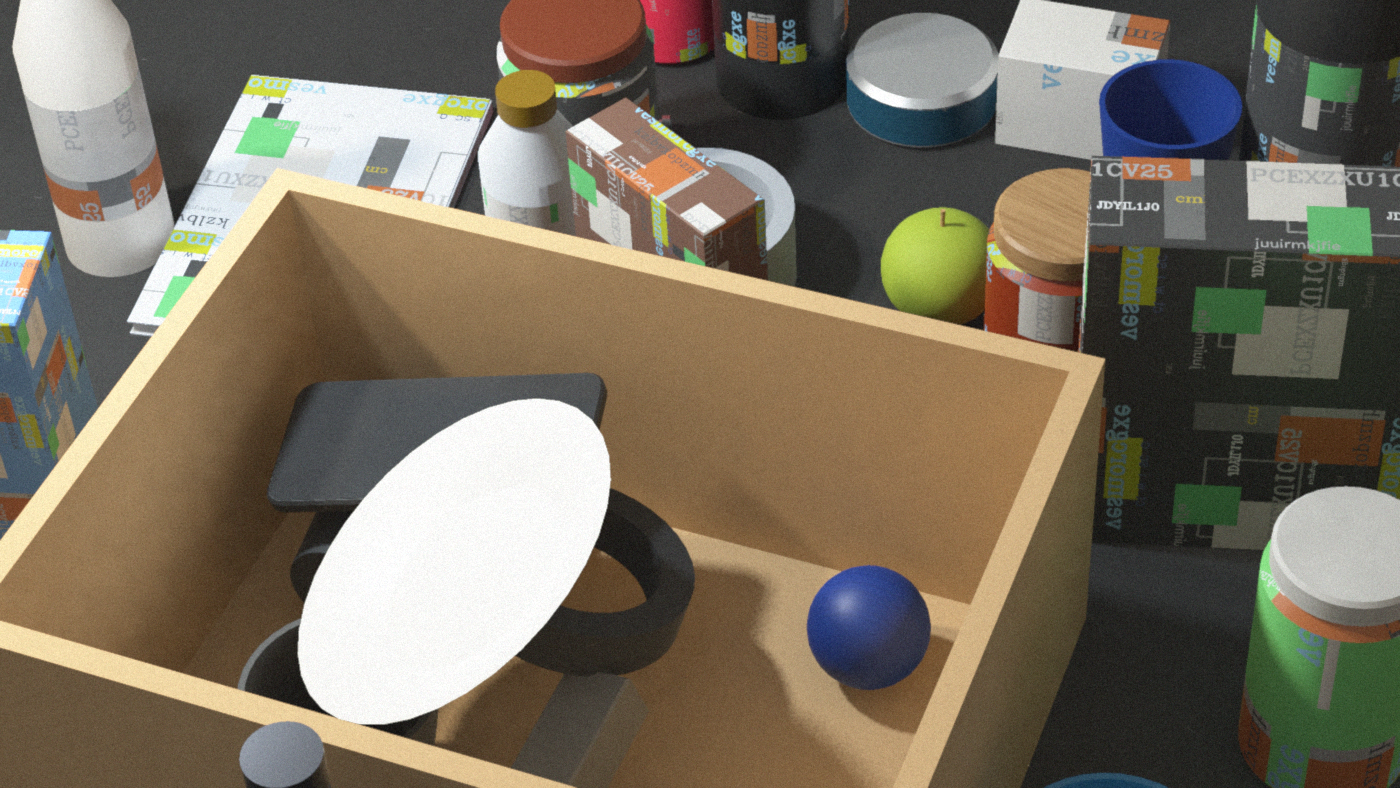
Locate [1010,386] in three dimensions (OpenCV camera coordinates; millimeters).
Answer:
(135, -3, 1268)

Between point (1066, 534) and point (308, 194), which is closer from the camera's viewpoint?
point (1066, 534)

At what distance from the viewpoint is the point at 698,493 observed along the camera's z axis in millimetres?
1396

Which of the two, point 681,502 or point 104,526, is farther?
point 681,502

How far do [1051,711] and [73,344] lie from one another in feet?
1.56

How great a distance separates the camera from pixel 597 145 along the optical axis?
1.36 m

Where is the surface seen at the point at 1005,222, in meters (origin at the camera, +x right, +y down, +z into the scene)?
(0.146, -0.082, 1.397)

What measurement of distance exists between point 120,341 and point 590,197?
0.30 metres

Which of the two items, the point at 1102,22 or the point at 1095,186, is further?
the point at 1102,22

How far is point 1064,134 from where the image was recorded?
5.247ft

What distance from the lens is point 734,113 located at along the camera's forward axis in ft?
5.41

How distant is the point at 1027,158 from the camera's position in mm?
1610

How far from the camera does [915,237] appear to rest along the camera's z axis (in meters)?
1.49

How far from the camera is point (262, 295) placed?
135.6cm

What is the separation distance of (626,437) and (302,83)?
0.40m

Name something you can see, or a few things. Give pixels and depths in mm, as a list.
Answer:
- ball [868,627]: 1305 mm
- plate [454,561]: 1272 mm

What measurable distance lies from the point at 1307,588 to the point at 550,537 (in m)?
0.32

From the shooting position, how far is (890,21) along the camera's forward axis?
5.399ft
